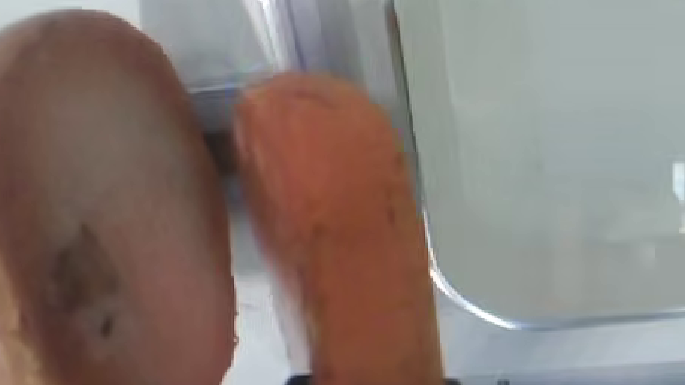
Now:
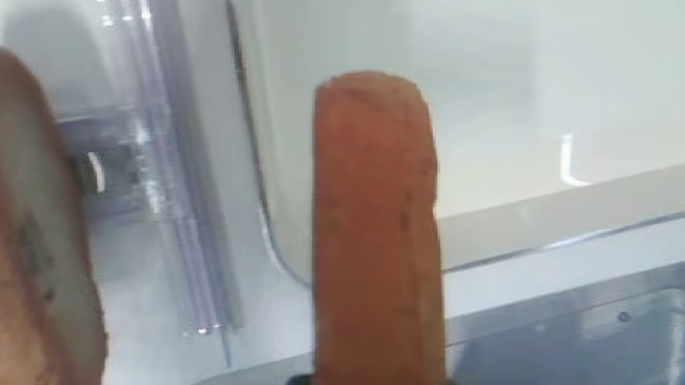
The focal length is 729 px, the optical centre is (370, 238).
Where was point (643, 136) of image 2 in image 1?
out of view
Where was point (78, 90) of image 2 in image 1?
[223, 53]
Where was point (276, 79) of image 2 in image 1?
[459, 40]
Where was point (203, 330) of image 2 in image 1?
hidden
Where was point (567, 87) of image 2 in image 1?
out of view
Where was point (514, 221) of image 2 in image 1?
out of view
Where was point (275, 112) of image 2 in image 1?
[455, 83]
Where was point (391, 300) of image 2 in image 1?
moved
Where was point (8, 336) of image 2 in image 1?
out of view
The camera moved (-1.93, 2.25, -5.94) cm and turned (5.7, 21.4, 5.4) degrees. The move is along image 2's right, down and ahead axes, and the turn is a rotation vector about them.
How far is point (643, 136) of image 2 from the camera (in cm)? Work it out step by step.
In image 1: out of view, so can't triangulate
Estimated depth ~ 28.3 cm
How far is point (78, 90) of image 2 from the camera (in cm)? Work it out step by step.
In image 1: (223, 53)
Lens distortion: small
Without the rotation = (223, 53) rotated by (-5.7, -21.4, -5.4) degrees = (-110, 136)
Shift in x = -110 - 78 = -188 px
Pixels from centre = -110 - 370 = -480 px
Depth = (focal length * move right - pixels from centre * move ahead) / shift = (729 * (-1.93) - (-480) * (-5.94)) / (-188) = (-1406.97 - 2851.2) / (-188) = -4258.17 / (-188) = 22.6 cm
